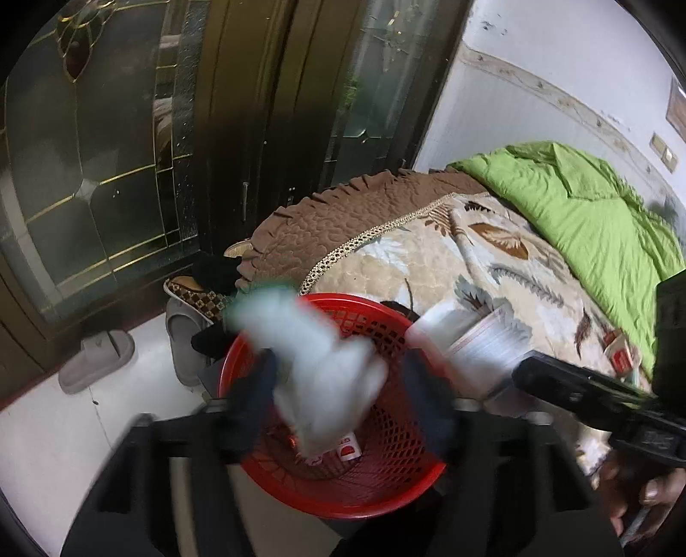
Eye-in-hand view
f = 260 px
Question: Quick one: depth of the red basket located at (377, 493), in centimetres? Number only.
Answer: 17

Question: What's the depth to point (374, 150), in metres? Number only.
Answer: 0.92

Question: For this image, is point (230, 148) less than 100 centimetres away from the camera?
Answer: yes

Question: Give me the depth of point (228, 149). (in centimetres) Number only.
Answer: 52

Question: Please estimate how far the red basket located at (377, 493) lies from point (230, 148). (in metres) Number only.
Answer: 0.67

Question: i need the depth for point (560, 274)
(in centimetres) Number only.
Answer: 51

